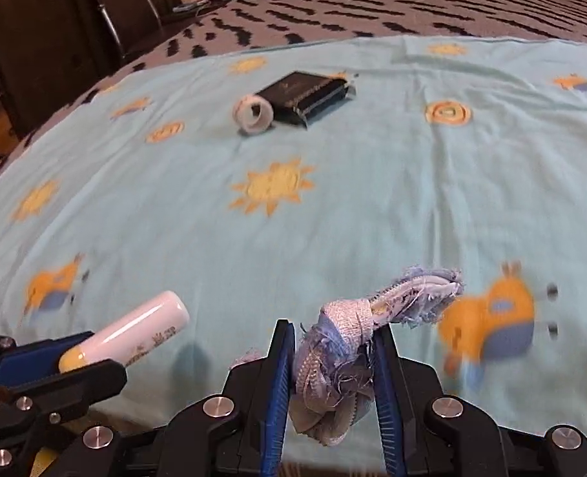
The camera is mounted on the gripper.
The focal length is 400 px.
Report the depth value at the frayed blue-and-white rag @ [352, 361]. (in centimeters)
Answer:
about 10.6cm
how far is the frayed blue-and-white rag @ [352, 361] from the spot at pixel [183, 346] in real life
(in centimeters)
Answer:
about 12.5cm
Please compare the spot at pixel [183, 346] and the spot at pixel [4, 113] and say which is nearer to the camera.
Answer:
the spot at pixel [183, 346]
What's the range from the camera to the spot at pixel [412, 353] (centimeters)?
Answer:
about 16.6cm
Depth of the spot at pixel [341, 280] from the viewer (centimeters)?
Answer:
about 20.3cm
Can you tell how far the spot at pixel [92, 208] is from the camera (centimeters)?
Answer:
about 32.2cm
